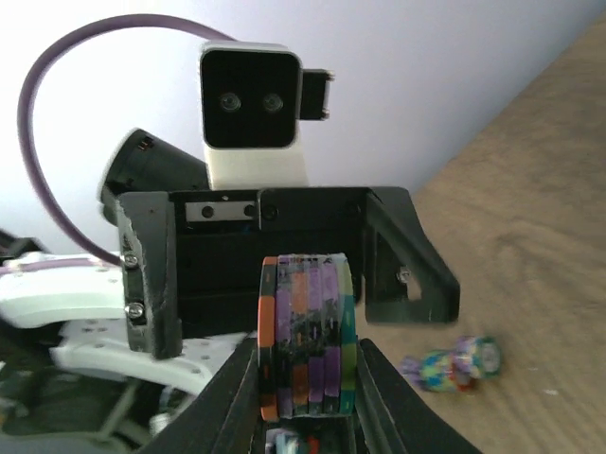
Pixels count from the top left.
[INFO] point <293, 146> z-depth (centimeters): 18.5
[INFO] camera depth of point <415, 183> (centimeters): 70.1
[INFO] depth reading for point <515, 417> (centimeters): 31.7
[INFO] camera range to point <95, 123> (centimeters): 58.1
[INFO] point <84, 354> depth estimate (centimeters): 39.7
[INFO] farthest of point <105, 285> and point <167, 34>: point <167, 34>
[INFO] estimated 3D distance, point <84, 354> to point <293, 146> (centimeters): 36.1
